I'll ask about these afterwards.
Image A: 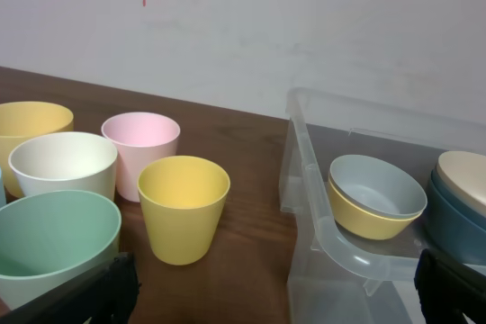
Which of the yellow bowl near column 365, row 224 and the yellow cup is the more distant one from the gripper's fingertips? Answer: The yellow bowl
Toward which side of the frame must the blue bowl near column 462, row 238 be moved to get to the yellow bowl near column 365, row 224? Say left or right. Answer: Left
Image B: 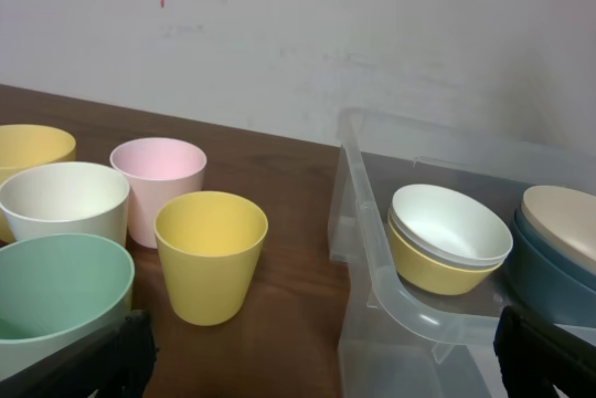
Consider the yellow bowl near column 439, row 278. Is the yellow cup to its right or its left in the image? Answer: Left
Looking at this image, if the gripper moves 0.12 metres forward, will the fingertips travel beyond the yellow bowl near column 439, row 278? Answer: No
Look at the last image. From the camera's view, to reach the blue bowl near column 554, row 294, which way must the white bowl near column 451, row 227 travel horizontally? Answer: Right
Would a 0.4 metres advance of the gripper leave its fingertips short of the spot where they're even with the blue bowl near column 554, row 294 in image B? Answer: No
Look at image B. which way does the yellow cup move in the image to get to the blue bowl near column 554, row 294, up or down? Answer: Down
